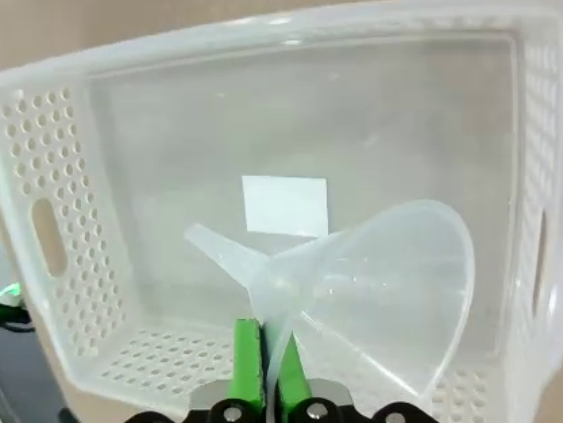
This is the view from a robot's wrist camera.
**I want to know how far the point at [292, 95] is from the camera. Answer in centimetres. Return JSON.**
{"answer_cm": 25.6}

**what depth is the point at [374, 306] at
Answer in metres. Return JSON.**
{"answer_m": 0.288}

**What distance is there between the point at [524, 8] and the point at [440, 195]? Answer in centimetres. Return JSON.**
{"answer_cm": 12.4}

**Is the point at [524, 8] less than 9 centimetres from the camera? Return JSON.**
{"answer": false}

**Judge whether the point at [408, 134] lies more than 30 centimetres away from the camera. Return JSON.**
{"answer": false}

